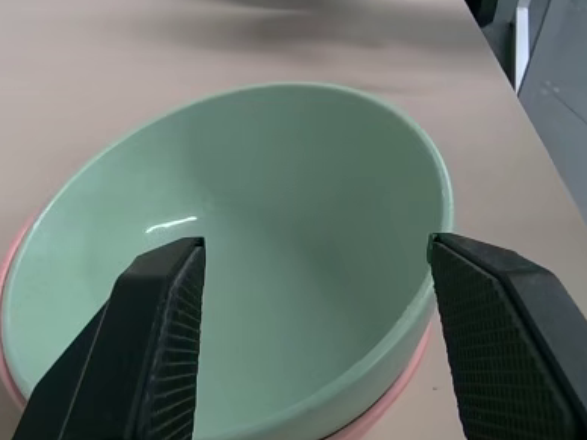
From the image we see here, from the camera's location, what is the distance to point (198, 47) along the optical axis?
400mm

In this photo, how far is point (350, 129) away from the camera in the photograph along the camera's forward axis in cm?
21.6

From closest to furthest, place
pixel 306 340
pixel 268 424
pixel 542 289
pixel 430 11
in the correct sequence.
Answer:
pixel 542 289 < pixel 268 424 < pixel 306 340 < pixel 430 11

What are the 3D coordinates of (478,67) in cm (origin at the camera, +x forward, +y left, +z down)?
(38.4, -11.8, -9.8)

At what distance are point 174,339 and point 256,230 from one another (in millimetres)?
165

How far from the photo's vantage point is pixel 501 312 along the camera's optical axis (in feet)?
0.24

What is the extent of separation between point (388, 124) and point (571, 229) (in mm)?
129

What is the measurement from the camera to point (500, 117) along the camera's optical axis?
347 mm

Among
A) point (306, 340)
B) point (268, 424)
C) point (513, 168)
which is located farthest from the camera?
point (513, 168)

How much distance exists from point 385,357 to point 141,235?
12.5cm

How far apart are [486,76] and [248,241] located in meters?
0.22

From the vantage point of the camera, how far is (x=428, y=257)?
0.386 ft

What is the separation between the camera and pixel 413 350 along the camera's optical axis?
160 millimetres

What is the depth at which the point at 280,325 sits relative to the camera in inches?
8.38

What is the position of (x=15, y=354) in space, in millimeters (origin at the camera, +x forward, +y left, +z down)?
(165, 78, 38)

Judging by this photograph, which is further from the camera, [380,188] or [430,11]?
[430,11]

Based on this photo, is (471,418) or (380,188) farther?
(380,188)

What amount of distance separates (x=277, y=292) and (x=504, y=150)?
168 millimetres

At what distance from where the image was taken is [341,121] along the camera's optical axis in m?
0.22

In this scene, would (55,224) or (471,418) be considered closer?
(471,418)

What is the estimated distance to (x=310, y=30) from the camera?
41.3 cm

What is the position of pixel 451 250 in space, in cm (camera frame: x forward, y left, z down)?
(9.4, -2.4, 0.5)

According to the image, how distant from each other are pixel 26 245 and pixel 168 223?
0.195 feet
